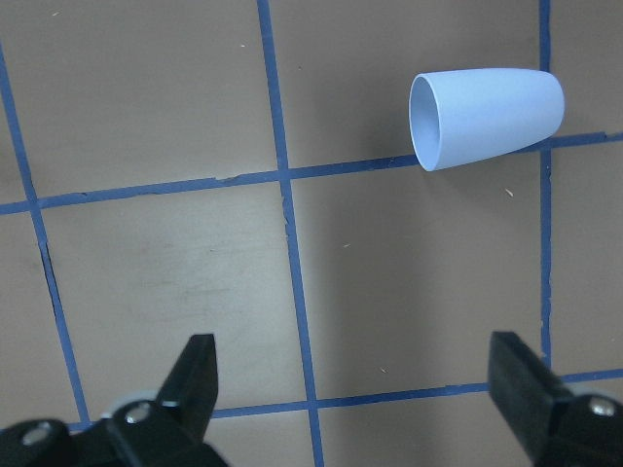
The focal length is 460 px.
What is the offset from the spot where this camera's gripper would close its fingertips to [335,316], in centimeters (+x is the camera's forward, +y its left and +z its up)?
(28.9, -0.4, -4.5)

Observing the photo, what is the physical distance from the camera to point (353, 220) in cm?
42.9

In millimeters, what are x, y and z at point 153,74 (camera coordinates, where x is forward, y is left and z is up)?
(403, 147, 140)

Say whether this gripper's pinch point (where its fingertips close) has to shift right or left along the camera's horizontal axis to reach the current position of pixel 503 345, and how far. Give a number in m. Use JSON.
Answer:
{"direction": "right", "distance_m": 0.042}

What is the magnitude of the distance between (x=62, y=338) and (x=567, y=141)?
1.705 ft

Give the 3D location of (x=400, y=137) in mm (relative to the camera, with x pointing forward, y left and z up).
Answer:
(414, -74, 86)

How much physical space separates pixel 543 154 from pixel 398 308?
19.7cm

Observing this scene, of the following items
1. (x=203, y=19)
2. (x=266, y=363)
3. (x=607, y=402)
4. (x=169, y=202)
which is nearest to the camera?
(x=607, y=402)

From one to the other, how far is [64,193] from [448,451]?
46.4 centimetres

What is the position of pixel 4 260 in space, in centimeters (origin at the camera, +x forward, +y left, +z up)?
(43.9, 30.5, -2.7)

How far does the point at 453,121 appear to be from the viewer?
1.095ft

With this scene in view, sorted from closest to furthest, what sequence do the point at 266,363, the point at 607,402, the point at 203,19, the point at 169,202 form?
the point at 607,402, the point at 203,19, the point at 169,202, the point at 266,363

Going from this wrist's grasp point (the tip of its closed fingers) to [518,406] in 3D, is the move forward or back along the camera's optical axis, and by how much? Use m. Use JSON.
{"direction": "back", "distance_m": 0.038}

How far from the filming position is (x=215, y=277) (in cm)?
44.1

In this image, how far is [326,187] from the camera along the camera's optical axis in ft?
1.39

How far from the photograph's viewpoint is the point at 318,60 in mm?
400

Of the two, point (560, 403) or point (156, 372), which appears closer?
point (560, 403)

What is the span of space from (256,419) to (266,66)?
0.35 meters

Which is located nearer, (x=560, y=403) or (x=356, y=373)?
(x=560, y=403)

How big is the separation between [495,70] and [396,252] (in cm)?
17.8

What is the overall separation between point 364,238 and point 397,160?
0.08 meters

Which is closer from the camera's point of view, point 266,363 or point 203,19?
point 203,19

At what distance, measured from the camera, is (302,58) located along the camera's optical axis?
0.40 meters

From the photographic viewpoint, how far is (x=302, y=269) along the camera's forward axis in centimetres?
43.9

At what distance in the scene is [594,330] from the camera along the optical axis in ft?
1.48

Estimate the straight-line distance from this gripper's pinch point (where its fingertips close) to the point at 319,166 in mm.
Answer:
278

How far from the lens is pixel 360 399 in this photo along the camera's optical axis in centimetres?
46.7
